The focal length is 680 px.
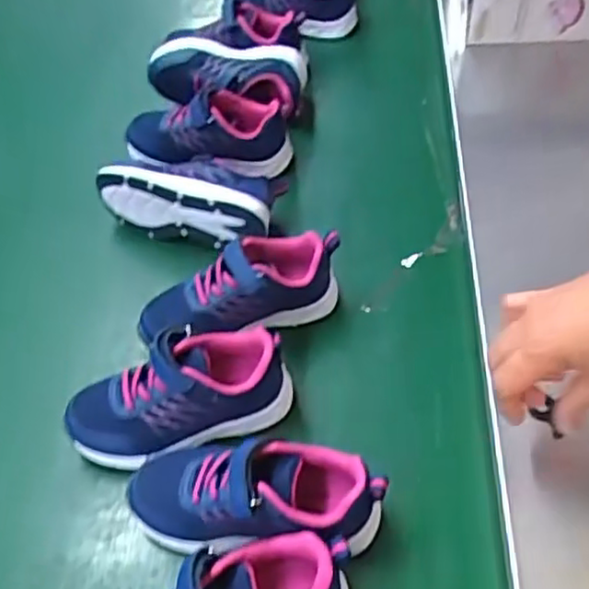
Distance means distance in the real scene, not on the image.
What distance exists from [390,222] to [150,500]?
46.5 centimetres

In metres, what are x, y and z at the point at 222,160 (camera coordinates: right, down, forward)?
(-0.072, -0.131, 0.693)

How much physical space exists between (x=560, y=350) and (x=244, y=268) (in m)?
0.248

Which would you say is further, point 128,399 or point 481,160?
point 481,160

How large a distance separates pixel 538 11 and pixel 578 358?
53.3 cm

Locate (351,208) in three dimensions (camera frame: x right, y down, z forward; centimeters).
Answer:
(6.5, -9.7, 79.3)

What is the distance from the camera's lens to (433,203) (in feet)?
2.655

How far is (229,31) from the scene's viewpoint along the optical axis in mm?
819

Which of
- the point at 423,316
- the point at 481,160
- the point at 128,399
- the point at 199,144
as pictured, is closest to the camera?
the point at 128,399

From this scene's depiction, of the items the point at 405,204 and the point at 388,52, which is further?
the point at 388,52

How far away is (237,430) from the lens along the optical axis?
51.6 cm

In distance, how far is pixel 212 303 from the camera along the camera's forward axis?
0.550m

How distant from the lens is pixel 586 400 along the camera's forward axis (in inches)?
16.19

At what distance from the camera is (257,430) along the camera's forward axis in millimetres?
522

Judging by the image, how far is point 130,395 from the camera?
493 mm

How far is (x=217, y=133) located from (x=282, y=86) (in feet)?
0.346

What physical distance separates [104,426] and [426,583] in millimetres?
257

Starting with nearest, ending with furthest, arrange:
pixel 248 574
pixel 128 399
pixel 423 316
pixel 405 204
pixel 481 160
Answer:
1. pixel 248 574
2. pixel 128 399
3. pixel 423 316
4. pixel 405 204
5. pixel 481 160

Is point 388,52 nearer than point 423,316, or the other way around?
point 423,316

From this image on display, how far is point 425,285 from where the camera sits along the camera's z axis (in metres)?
0.623

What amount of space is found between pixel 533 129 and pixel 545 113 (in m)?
0.025

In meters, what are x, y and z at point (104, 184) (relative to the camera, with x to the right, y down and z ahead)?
(-0.177, -0.101, 0.650)

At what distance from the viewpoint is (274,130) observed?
718 mm
